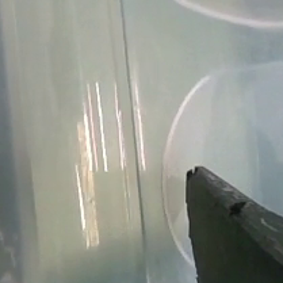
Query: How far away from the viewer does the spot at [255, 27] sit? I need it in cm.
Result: Its depth is about 18.3cm.
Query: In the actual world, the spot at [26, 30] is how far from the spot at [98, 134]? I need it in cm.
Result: Somewhere around 3.4cm.
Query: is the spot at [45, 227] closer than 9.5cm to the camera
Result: no
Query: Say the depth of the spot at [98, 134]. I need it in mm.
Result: It's 141mm away.
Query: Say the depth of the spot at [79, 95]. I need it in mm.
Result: 136mm from the camera.
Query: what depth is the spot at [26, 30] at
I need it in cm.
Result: Looks like 12.8cm.
